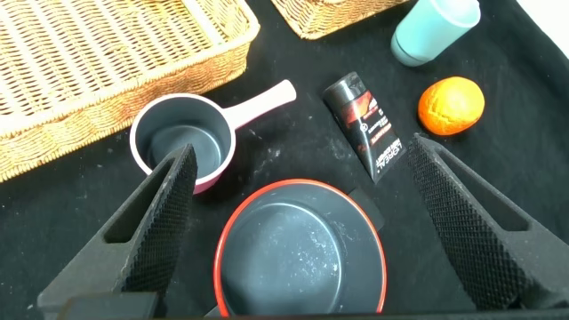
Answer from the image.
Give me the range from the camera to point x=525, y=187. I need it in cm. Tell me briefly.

Point x=525, y=187 sits 42.7 centimetres from the camera.

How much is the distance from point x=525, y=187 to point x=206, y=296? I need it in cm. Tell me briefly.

The vector from point x=525, y=187 to point x=206, y=296 has a length of 47.5 centimetres.

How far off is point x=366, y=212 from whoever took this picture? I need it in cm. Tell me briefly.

The camera is separated from point x=366, y=212 by 26.9 centimetres.

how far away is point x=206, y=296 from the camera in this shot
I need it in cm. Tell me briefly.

The distance between the lens and point x=206, y=296 is 25.8 centimetres.

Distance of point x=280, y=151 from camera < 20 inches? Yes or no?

Yes

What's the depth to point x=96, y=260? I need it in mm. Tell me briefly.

The distance from the camera to point x=96, y=260 is 70 millimetres.

